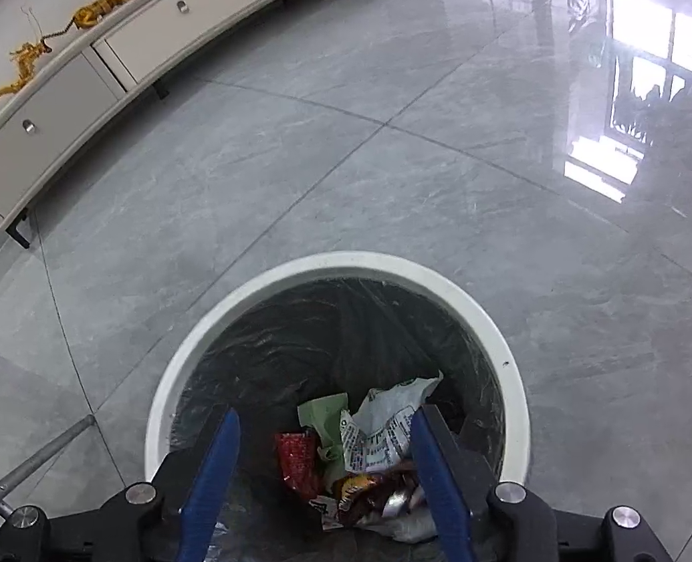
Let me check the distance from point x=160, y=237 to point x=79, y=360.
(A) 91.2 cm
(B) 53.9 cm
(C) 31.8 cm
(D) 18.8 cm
C
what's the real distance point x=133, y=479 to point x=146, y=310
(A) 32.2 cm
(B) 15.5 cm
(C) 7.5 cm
A
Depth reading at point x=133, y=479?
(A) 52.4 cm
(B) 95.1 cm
A
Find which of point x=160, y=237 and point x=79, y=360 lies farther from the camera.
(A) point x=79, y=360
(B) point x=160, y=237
B
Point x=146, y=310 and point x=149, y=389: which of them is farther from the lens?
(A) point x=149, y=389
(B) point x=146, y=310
B
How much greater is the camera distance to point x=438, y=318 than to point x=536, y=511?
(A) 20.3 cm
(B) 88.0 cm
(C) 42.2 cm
A
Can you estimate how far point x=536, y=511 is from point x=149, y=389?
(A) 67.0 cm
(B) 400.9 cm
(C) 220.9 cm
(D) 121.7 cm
A
